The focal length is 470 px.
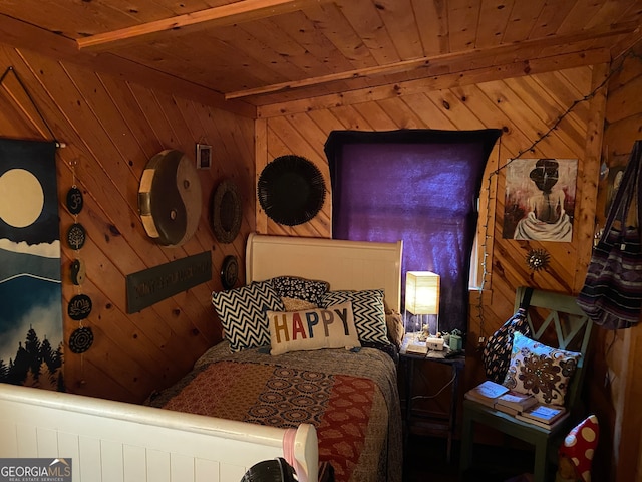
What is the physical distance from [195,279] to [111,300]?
2.18ft

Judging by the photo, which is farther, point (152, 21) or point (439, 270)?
point (439, 270)

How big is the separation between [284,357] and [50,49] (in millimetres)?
1780

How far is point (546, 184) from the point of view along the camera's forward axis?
9.65 feet

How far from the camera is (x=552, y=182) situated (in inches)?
115

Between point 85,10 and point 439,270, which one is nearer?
point 85,10

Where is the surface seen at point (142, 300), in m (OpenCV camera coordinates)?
(-0.84, 0.28, 2.23)

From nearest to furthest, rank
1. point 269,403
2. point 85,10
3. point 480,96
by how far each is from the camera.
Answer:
point 85,10
point 269,403
point 480,96

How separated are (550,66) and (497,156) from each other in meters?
0.60

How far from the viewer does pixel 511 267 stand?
3.06 m

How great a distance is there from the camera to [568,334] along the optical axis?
9.34ft

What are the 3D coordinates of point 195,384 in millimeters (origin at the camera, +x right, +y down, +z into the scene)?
(-603, 684, 2256)

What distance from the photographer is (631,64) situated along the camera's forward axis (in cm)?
240

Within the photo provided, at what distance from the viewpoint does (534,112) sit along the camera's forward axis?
2930 mm

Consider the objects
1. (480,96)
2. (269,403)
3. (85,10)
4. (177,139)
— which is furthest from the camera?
(480,96)

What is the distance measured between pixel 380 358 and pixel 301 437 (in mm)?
1666

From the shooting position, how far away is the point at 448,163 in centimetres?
308

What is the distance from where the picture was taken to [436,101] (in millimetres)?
3074

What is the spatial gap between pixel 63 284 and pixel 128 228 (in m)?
0.42

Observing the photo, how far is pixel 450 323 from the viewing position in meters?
3.15

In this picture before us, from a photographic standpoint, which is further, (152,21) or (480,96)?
(480,96)

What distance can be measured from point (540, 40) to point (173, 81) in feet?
6.25

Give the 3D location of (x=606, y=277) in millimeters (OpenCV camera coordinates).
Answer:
(1315, 169, 2172)
